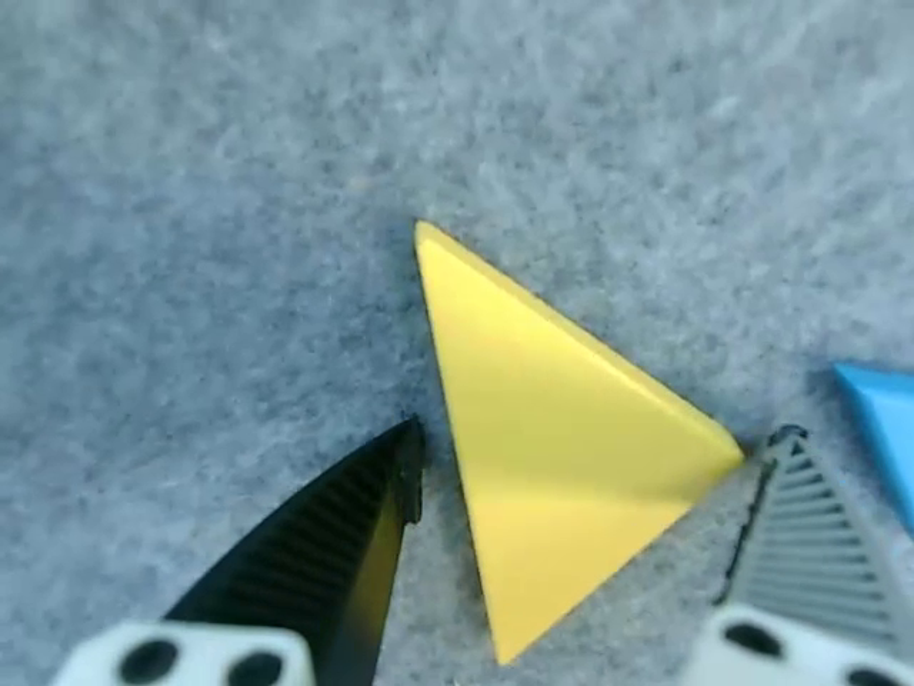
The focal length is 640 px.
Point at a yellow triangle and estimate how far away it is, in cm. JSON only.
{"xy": [581, 456], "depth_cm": 11.0}
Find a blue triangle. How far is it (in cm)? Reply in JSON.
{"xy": [883, 396], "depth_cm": 10.4}
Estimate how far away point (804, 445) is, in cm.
10.8
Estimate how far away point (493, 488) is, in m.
0.113
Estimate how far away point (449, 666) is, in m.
0.146
